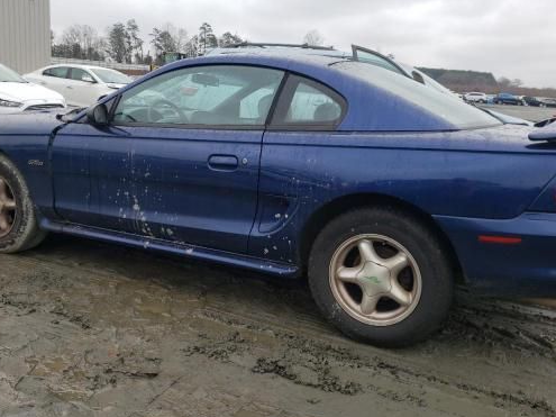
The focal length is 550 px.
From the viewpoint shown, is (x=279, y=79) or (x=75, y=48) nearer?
(x=279, y=79)

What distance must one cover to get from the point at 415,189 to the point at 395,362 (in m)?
0.87

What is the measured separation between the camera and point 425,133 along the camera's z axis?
9.03ft

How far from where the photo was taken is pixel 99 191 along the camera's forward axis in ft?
11.6

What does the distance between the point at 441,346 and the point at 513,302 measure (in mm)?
819

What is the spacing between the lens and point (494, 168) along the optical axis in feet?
8.38

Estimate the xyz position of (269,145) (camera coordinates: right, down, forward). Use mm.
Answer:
(-49, -343, 3000)

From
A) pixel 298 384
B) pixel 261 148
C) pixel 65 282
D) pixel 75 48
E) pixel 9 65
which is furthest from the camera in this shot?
pixel 75 48

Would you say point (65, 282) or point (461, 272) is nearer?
point (461, 272)

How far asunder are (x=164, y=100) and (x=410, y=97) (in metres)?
1.52

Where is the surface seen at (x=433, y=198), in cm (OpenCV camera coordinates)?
(74, -5, 264)

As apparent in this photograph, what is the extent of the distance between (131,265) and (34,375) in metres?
1.45

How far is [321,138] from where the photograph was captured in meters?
2.91

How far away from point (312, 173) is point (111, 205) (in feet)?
4.58

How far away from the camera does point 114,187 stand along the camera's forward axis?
347cm

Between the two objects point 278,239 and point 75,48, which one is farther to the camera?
point 75,48

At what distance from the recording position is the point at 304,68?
3110 mm

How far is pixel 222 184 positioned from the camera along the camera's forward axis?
3.10 m

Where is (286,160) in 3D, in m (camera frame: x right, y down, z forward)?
(0.05, -0.26, 2.94)

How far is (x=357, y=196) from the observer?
2.83 metres

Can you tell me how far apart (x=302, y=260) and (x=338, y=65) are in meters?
1.14

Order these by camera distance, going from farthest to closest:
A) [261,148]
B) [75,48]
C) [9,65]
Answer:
[75,48], [9,65], [261,148]

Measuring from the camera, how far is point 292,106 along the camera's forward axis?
10.1 ft
